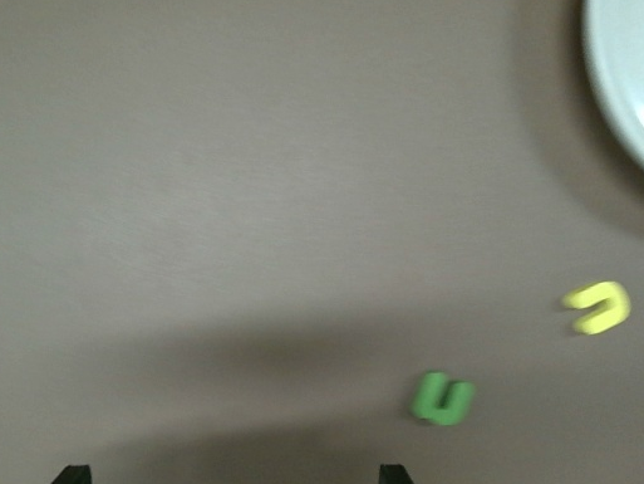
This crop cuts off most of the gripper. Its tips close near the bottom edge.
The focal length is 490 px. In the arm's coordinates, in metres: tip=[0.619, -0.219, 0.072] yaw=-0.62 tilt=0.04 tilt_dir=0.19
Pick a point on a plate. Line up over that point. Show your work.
Plate: pixel (624, 14)
Spot straight below the gripper: (242, 406)
Offset right in the image ≈ 0.190 m
Offset up in the image ≈ 0.191 m
Image right, in the arm's axes = (cos(yaw), sin(yaw)) = (cos(-0.62), sin(-0.62)) = (0.814, -0.581)
Image up, in the arm's axes = (-sin(yaw), cos(yaw)) = (0.581, 0.814)
Move = offset right × image right + offset up × image up = 0.190 × (0.814, -0.581) + 0.191 × (0.581, 0.814) = (0.266, 0.045) m
Target = tip + move = (0.619, -0.219) + (0.266, 0.045) = (0.885, -0.174) m
Length of the move = √(0.266² + 0.045²) = 0.270 m
Already lined up (within 0.02 m)? 0.270 ≥ 0.02, so no
